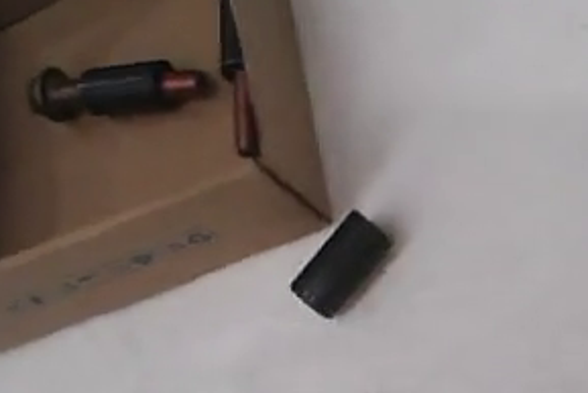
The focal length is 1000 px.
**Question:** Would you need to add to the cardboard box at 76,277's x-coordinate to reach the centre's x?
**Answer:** yes

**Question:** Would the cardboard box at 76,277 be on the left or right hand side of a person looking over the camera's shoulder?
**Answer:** left

